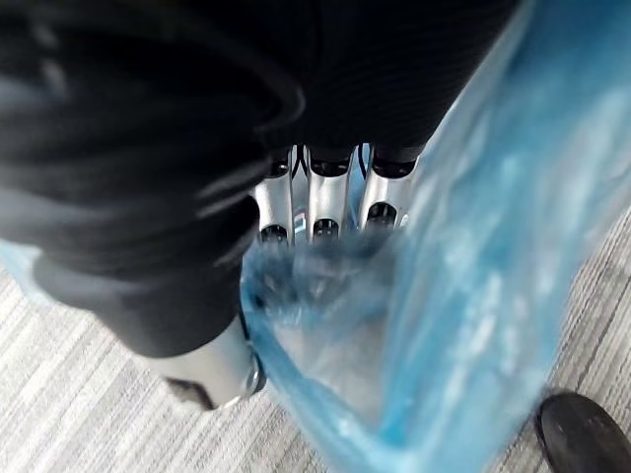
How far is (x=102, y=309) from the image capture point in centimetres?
6.8

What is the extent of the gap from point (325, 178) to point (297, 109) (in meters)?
0.050

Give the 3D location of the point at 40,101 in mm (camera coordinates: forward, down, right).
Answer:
(45, -23, -40)

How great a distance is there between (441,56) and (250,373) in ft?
0.387

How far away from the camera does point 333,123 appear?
8.4 centimetres

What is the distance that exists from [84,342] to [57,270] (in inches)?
22.14

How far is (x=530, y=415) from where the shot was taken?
36.1cm

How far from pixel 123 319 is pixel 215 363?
3.4 centimetres

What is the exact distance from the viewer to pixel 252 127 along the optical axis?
64 millimetres

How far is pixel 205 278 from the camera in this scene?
0.073m

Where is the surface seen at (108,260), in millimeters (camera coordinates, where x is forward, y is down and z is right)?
(62, 2, -41)

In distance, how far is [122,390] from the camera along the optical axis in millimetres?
447

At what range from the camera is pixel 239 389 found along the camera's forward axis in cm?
10.7

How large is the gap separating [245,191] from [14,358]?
0.738 metres

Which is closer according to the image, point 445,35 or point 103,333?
point 445,35

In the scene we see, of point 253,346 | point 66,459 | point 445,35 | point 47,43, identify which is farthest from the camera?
point 66,459

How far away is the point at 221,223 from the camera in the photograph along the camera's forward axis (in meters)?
0.066

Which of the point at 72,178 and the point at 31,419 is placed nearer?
the point at 72,178

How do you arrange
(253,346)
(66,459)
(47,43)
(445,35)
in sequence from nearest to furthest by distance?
1. (47,43)
2. (445,35)
3. (253,346)
4. (66,459)

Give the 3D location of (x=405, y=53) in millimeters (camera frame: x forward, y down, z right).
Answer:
(65, -43, 22)

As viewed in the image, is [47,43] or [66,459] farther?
[66,459]

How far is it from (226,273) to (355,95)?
0.057 metres

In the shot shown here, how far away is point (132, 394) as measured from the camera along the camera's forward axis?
44.0 centimetres
